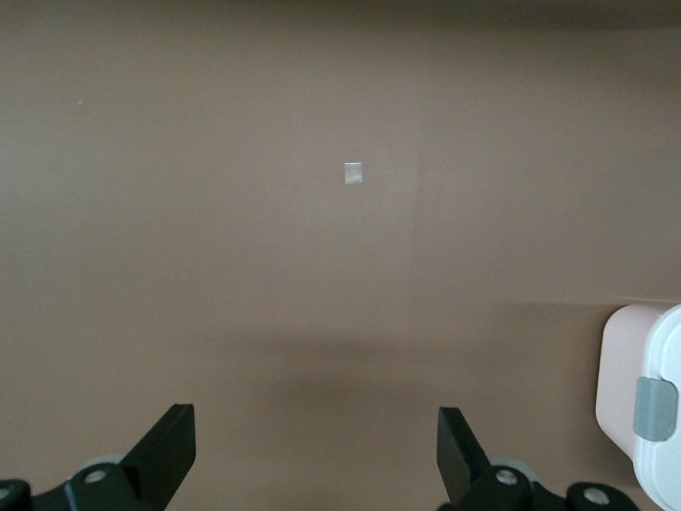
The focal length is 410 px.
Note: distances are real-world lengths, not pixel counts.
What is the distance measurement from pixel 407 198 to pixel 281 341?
0.923 feet

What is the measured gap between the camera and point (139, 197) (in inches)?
23.81

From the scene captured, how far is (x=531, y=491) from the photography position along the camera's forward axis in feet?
0.333

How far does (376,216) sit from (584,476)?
48.2cm

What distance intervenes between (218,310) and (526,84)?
1.806 ft

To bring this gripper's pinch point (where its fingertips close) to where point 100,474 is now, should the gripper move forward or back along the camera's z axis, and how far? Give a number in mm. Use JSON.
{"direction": "back", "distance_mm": 59}

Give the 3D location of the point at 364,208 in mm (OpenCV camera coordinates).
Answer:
(30, -75, 598)

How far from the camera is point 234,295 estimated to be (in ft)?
2.020

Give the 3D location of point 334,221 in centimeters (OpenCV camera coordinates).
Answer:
(-1.3, -5.5, 60.1)

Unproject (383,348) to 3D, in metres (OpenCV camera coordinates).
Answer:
(0.059, 0.132, 0.617)

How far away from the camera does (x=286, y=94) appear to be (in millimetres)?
588

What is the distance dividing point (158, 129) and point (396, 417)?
1.821 feet

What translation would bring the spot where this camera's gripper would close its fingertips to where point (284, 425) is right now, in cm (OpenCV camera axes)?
(-8.1, 19.2, 46.9)

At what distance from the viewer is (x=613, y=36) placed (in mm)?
566

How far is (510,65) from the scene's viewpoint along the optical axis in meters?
0.574

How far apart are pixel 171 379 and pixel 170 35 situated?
1.663 ft

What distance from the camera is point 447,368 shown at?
617 mm

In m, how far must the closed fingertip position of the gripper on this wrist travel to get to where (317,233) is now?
0.451

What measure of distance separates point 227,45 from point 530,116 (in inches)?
17.44

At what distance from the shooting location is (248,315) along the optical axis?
0.618m

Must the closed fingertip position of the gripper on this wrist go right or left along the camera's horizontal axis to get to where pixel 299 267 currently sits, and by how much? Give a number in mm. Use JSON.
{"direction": "left", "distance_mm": 55}

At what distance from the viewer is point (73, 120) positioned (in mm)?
596
